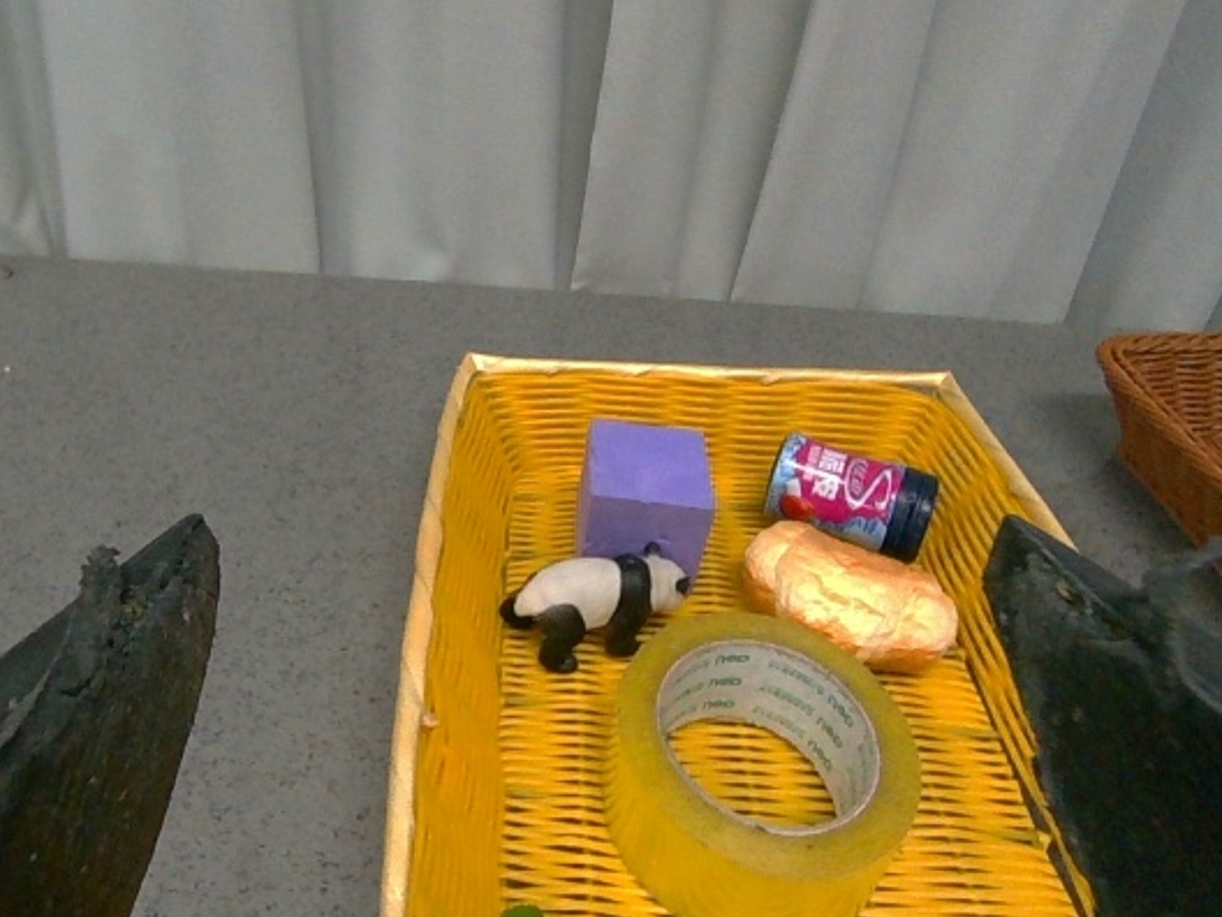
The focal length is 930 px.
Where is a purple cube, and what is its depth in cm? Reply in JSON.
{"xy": [644, 473], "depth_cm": 44.4}
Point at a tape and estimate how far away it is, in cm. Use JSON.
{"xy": [711, 862], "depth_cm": 31.0}
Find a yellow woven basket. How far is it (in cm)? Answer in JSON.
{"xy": [496, 825], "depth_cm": 35.3}
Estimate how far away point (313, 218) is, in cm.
71.4
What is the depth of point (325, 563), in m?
0.479
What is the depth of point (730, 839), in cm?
30.9
